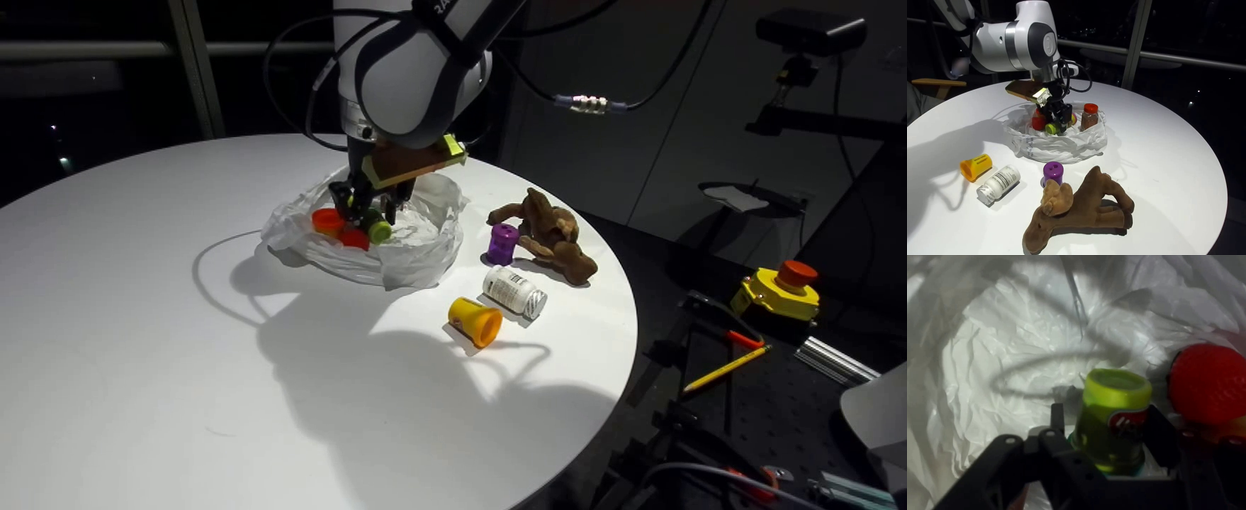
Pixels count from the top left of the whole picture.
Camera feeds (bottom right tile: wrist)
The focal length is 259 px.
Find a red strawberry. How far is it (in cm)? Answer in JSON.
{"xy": [1217, 384], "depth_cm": 12.8}
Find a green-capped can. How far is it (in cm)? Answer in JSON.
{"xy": [1103, 424], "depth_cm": 13.3}
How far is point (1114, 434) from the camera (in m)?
0.133
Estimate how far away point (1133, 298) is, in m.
0.143
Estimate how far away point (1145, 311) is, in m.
0.145
